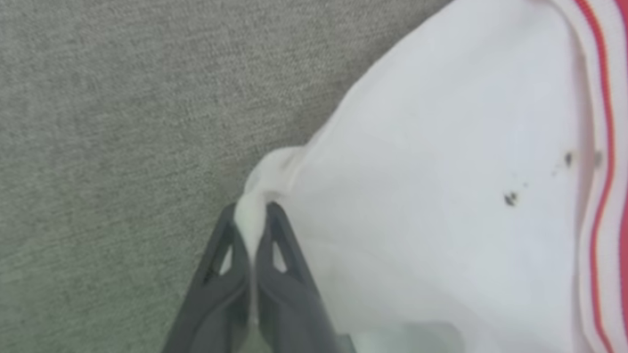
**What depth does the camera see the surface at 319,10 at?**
0.137 m

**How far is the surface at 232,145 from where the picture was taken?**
0.123 m

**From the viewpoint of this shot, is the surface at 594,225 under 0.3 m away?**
yes

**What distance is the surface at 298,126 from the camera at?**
0.129 m

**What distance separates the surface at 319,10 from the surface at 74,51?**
0.074 m

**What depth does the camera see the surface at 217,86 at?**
0.125 m

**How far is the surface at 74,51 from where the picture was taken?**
0.117 m

